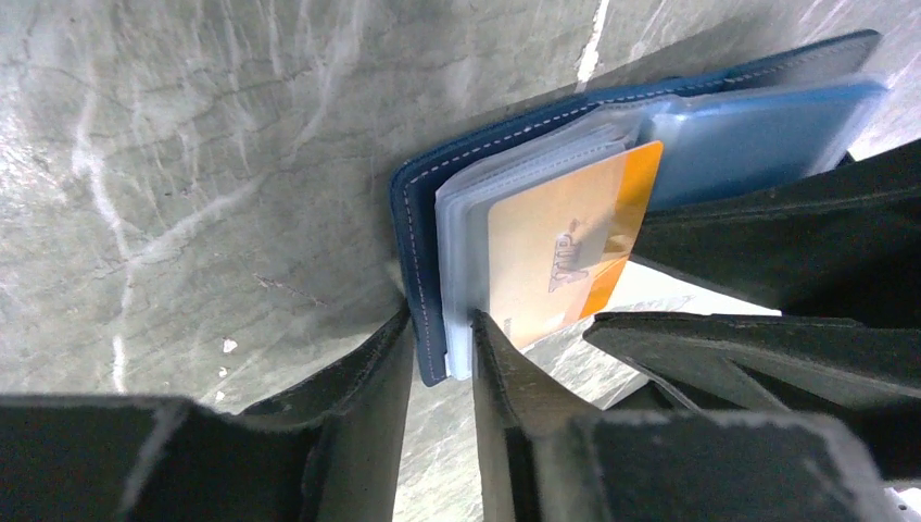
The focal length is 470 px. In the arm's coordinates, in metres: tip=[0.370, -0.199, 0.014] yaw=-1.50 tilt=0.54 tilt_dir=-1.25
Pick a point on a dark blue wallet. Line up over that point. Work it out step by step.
Dark blue wallet: pixel (830, 59)
Going straight down, the gripper lands at: (440, 318)
Gap right in the image ~ 0.138 m
Gap up in the image ~ 0.060 m
Image right, in the arm's axes = (cos(yaw), sin(yaw)) = (cos(-1.50), sin(-1.50)) = (0.071, -0.997)
Image up, in the arm's axes = (-sin(yaw), cos(yaw)) = (0.997, 0.071)
Move = gap right * image right + gap up * image up = 0.138 * (0.071, -0.997) + 0.060 * (0.997, 0.071) = (0.070, -0.133) m
New position = tip + move = (0.370, -0.199) + (0.070, -0.133) = (0.440, -0.332) m
Distance to move = sqrt(0.070**2 + (-0.133)**2) = 0.150 m
Lined up to begin with (within 0.02 m)? 0.150 >= 0.02, so no
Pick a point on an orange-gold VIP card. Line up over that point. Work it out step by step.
Orange-gold VIP card: pixel (564, 227)
Going straight down, the gripper lands at: (440, 318)
Gap right in the image ~ 0.035 m
Gap up in the image ~ 0.031 m
Image right, in the arm's axes = (cos(yaw), sin(yaw)) = (cos(-1.50), sin(-1.50)) = (0.071, -0.997)
Image up, in the arm's axes = (-sin(yaw), cos(yaw)) = (0.997, 0.071)
Move = gap right * image right + gap up * image up = 0.035 * (0.071, -0.997) + 0.031 * (0.997, 0.071) = (0.033, -0.033) m
New position = tip + move = (0.370, -0.199) + (0.033, -0.033) = (0.403, -0.232) m
Distance to move = sqrt(0.033**2 + (-0.033)**2) = 0.047 m
Lined up to begin with (within 0.02 m)? 0.047 >= 0.02, so no
